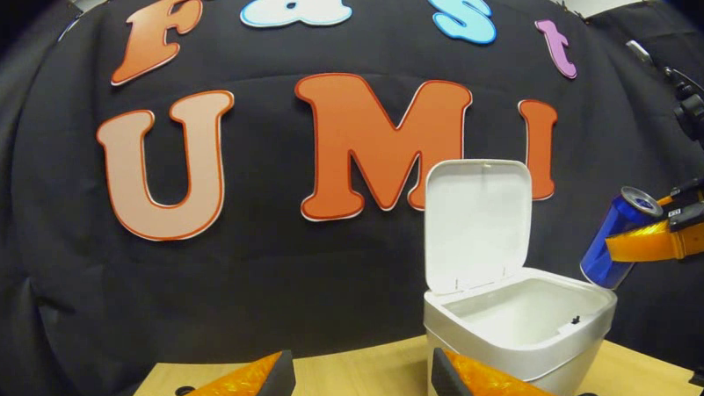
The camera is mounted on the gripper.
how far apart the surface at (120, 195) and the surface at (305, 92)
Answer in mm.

about 413 millimeters

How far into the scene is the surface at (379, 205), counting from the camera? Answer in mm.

about 553 millimeters

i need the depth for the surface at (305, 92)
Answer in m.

about 0.483 meters

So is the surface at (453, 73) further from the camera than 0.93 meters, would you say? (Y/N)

N

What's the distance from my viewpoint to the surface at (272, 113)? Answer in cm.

about 47.7 centimeters

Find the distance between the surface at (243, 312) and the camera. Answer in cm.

about 50.6 centimeters

